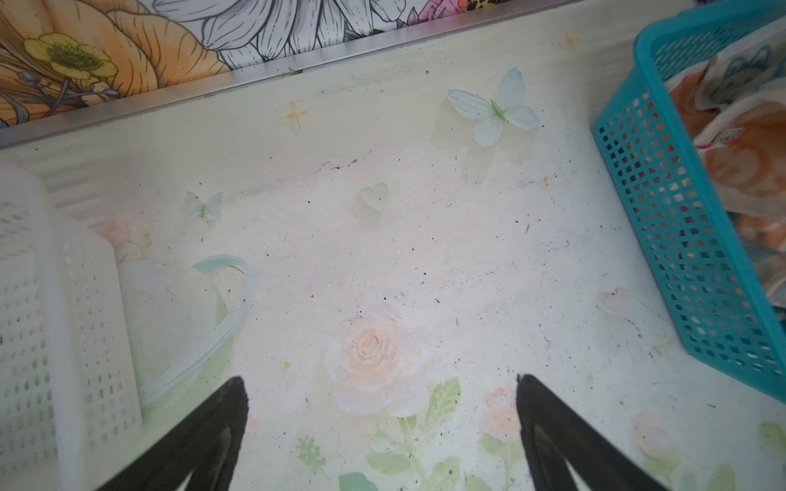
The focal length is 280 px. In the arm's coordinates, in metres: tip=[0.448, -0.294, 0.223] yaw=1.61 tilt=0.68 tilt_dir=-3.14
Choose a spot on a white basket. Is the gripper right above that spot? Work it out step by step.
White basket: pixel (69, 399)
Spot straight below the gripper: (376, 331)
Gap right in the image ≈ -0.215 m
Gap up in the image ≈ -0.032 m
Image right, in the arm's axes = (cos(yaw), sin(yaw)) = (cos(1.61), sin(1.61)) = (-0.039, 0.999)
Image up, in the arm's axes = (-sin(yaw), cos(yaw)) = (-0.999, -0.039)
Move = gap right * image right + gap up * image up = -0.215 * (-0.039, 0.999) + (-0.032) * (-0.999, -0.039) = (0.040, -0.214) m
New position = tip + move = (0.448, -0.294) + (0.040, -0.214) = (0.488, -0.508) m
Length of the move = sqrt(0.040^2 + (-0.214)^2) = 0.218 m
Lined up (within 0.02 m)? 0.218 >= 0.02, so no
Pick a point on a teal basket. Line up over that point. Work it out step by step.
Teal basket: pixel (686, 260)
Spot straight below the gripper: (376, 331)
Gap right in the image ≈ 0.304 m
Gap up in the image ≈ 0.063 m
Image right, in the arm's axes = (cos(yaw), sin(yaw)) = (cos(1.61), sin(1.61)) = (-0.039, 0.999)
Image up, in the arm's axes = (-sin(yaw), cos(yaw)) = (-0.999, -0.039)
Move = gap right * image right + gap up * image up = 0.304 * (-0.039, 0.999) + 0.063 * (-0.999, -0.039) = (-0.075, 0.301) m
New position = tip + move = (0.448, -0.294) + (-0.075, 0.301) = (0.373, 0.007) m
Length of the move = sqrt((-0.075)^2 + 0.301^2) = 0.310 m
Lined up already (within 0.02 m)? 0.310 >= 0.02, so no
